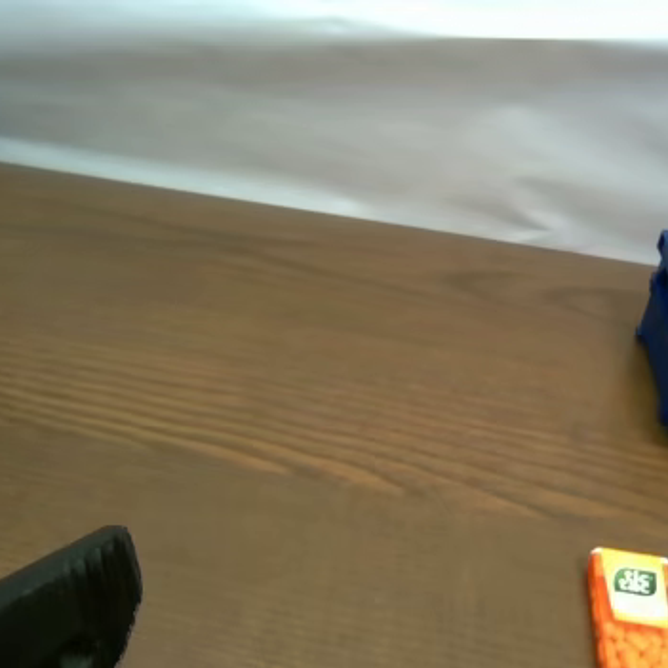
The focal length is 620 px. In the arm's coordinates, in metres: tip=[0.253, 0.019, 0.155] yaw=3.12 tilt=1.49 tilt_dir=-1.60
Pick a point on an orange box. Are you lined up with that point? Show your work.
Orange box: pixel (632, 589)
Spot straight below the gripper: below the picture
Error right in the picture ~ 0.106 m
Error up in the picture ~ 0.119 m
Picture right, in the arm's axes = (cos(yaw), sin(yaw)) = (cos(3.12), sin(3.12)) = (-1.000, 0.022)
Picture up, in the arm's axes = (-sin(yaw), cos(yaw)) = (-0.022, -1.000)
Move = error right * picture right + error up * picture up = 0.106 * (-1.000, 0.022) + 0.119 * (-0.022, -1.000) = (-0.109, -0.117) m
Goal = tip + move = (0.253, 0.019) + (-0.109, -0.117) = (0.144, -0.098) m
Distance to move = sqrt((-0.109)**2 + (-0.117)**2) = 0.160 m
Lined up (within 0.02 m)? 0.160 >= 0.02, so no
